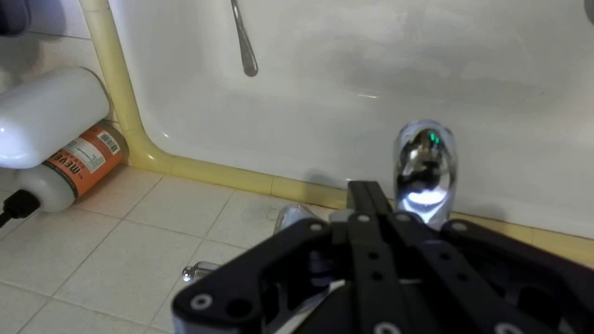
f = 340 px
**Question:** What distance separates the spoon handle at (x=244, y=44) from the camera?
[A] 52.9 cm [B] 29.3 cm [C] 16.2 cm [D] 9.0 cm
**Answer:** A

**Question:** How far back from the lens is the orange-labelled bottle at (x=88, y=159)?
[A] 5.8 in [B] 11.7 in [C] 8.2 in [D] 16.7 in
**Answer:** D

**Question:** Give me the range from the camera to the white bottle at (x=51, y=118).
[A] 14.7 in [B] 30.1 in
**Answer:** A

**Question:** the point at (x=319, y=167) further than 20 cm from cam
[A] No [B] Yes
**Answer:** B

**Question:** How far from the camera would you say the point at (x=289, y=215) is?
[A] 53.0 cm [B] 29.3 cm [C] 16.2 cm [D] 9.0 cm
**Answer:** B

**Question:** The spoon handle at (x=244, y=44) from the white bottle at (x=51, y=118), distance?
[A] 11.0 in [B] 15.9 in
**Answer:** A

